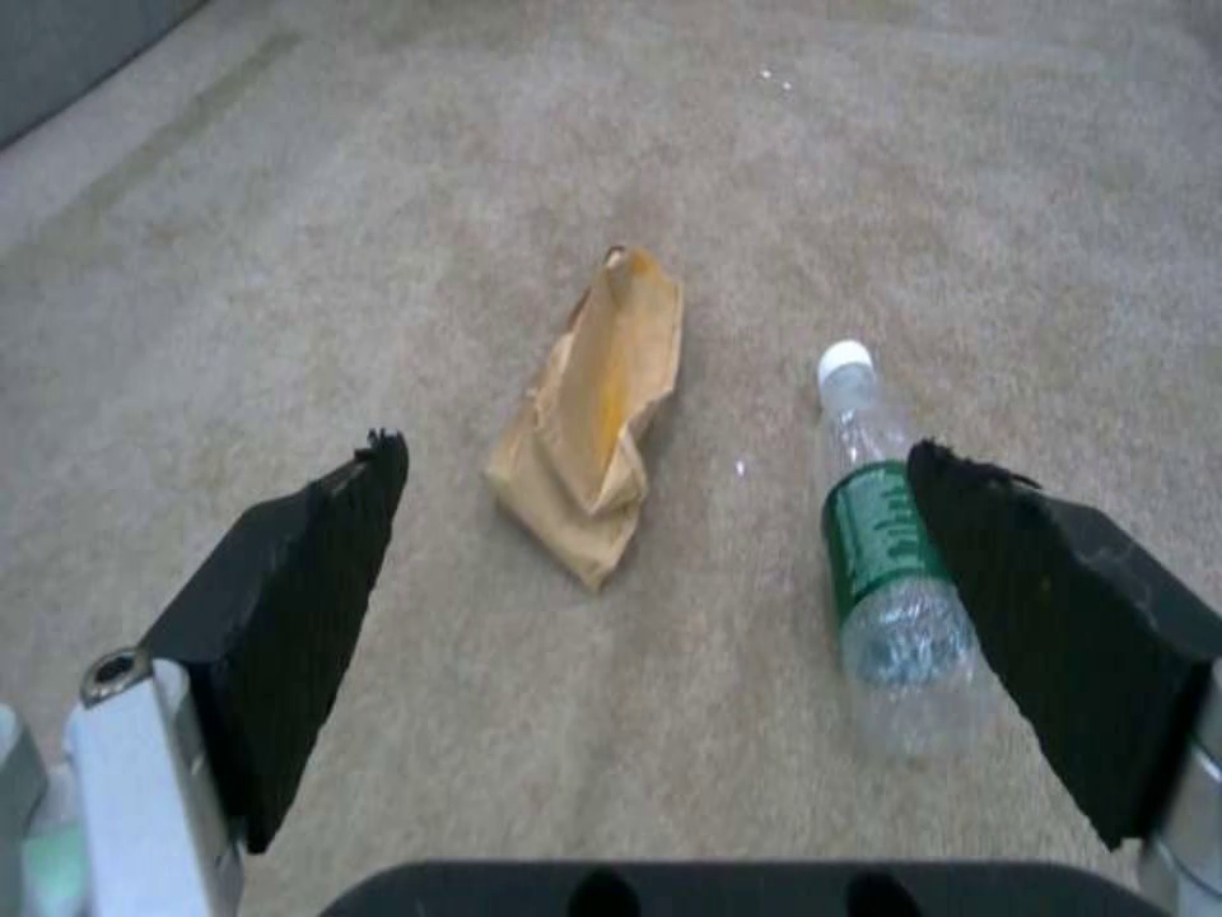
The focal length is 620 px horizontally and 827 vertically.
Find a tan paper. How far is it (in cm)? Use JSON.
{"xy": [567, 469], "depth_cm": 29.0}
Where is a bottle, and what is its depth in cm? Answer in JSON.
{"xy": [910, 653], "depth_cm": 24.3}
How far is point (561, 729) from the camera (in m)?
0.282
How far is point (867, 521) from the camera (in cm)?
27.1
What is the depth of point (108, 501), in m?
0.357
